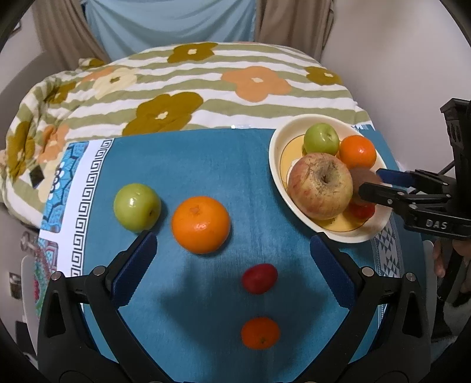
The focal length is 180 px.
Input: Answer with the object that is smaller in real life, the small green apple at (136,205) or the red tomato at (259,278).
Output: The red tomato
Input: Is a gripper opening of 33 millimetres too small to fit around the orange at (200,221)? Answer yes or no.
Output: Yes
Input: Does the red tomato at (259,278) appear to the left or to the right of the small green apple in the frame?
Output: Right
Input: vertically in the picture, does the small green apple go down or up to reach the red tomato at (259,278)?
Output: Down
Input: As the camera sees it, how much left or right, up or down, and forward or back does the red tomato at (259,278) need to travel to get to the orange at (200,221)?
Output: Left by 53 millimetres / up by 54 millimetres / forward by 8 millimetres
